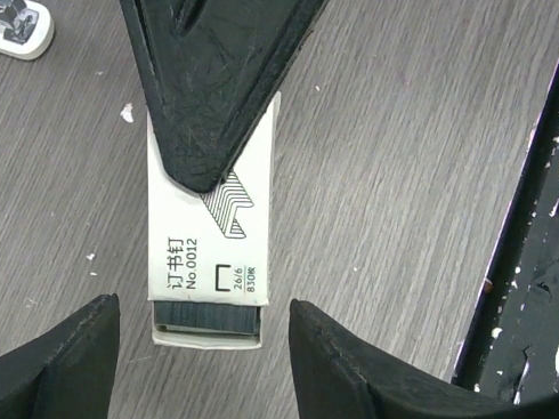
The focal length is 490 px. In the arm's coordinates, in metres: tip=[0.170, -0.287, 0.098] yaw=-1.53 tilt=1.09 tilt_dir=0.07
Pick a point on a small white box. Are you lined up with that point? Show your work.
Small white box: pixel (209, 228)
Spot straight below the gripper: (202, 308)
Error right in the picture ≈ 0.005 m
Error up in the picture ≈ 0.017 m
Picture right, in the arm's axes = (cos(yaw), sin(yaw)) = (cos(-1.53), sin(-1.53)) = (0.041, -0.999)
Picture up, in the arm's axes = (-sin(yaw), cos(yaw)) = (0.999, 0.041)
Move = error right × picture right + error up × picture up = 0.005 × (0.041, -0.999) + 0.017 × (0.999, 0.041) = (0.017, -0.004) m
Goal = tip + move = (0.170, -0.287) + (0.017, -0.004) = (0.187, -0.291) m
Distance to move = √(0.017² + (-0.004)²) = 0.017 m
Lined up (within 0.02 m)? 0.017 < 0.02, so yes
